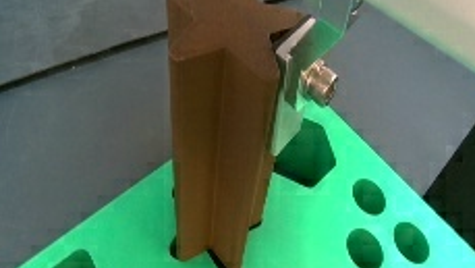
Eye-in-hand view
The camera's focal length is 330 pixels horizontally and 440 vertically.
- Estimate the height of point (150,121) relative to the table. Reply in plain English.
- Its height is 0 mm.
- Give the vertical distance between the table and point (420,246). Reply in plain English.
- It's 40 mm up.
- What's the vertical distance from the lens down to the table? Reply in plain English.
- The camera is at 211 mm.
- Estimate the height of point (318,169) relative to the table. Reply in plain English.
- It's 22 mm up.
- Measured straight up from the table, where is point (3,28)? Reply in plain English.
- It's 33 mm up.
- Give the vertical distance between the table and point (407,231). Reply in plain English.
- It's 41 mm up.
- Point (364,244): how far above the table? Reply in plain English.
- It's 39 mm up.
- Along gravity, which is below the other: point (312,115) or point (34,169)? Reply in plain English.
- It's point (34,169).
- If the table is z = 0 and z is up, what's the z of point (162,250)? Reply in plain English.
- It's 46 mm up.
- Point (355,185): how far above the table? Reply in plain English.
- Its height is 44 mm.
